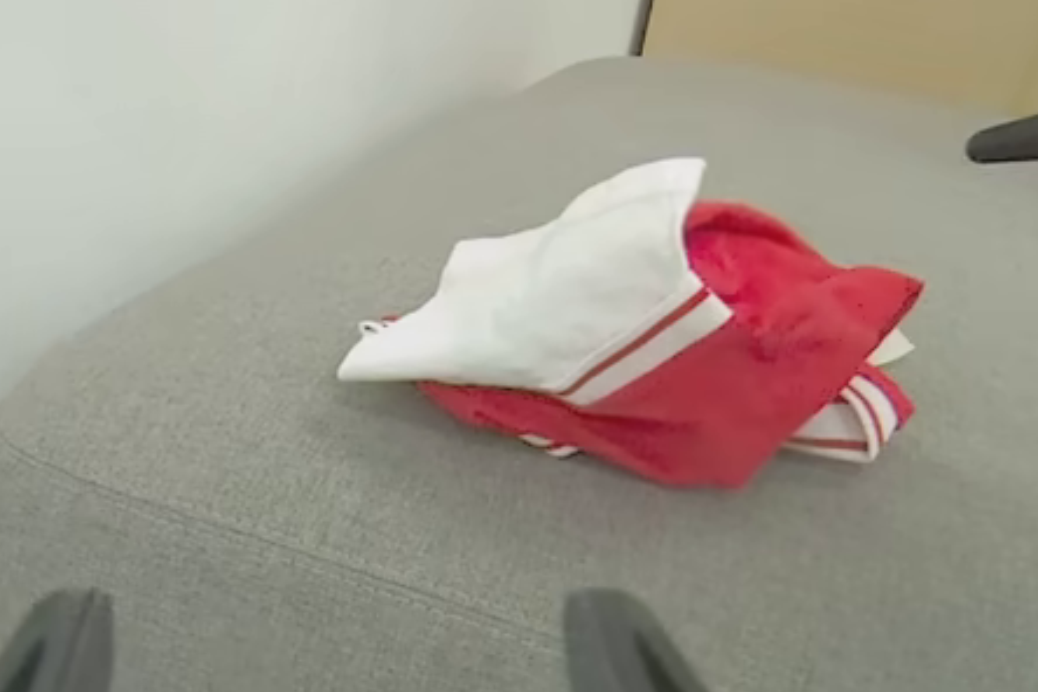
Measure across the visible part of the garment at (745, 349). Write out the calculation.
Actual span ≈ 17.5 cm
Edge pixels: (456, 246), (909, 408)
Span in the image = √((909 - 456)² + (408 - 246)²) = 481 px
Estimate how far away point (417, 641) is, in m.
0.386
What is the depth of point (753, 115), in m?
0.912
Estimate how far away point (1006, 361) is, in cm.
51.7
